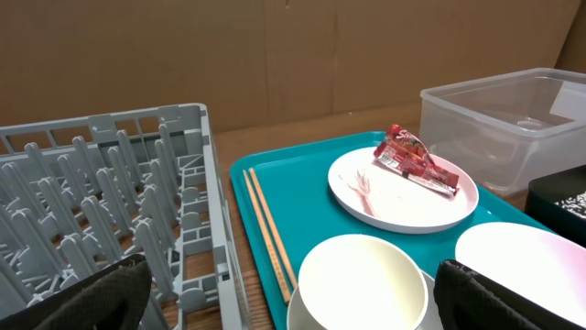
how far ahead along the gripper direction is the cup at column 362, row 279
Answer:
66 millimeters forward.
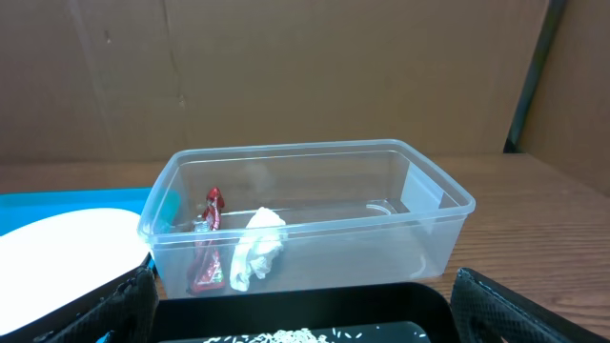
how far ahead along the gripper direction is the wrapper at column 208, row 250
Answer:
145 millimeters forward.
